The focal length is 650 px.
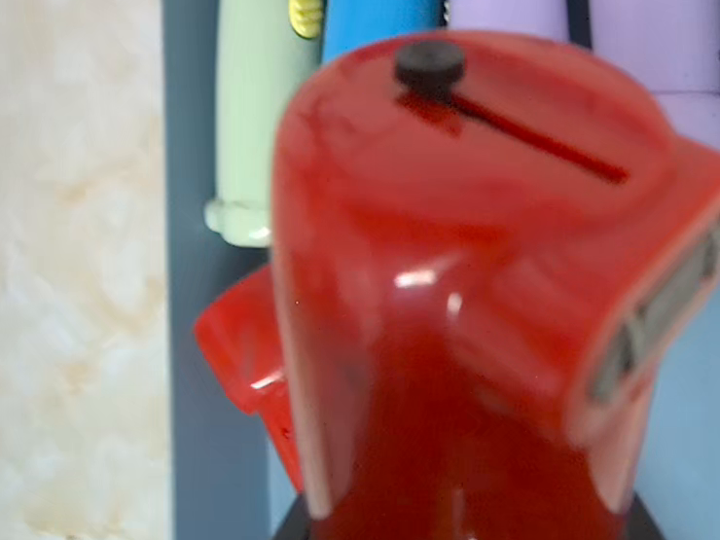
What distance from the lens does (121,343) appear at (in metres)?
0.31

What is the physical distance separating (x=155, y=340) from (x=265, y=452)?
0.07 m

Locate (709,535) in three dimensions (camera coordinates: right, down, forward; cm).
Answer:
(10.4, 7.2, 19.3)

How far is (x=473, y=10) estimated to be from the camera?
0.18 m

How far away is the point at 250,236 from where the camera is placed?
0.745 feet

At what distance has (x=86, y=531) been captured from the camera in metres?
0.33

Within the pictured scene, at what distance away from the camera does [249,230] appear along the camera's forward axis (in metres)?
0.23

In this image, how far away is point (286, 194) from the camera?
68 millimetres

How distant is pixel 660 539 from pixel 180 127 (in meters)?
0.20

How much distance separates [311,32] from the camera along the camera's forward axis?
0.696 feet

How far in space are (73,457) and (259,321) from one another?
0.15 metres

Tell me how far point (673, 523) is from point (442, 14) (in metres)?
0.16

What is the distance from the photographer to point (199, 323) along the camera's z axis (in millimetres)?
230

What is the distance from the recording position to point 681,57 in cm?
15.1

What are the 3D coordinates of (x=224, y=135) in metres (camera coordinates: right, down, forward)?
(-0.044, -0.044, 0.228)

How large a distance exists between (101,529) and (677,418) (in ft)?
0.80

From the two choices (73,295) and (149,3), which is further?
(73,295)

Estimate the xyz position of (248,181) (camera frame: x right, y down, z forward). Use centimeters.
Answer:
(-3.5, -2.9, 22.5)

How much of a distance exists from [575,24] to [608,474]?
0.15 m
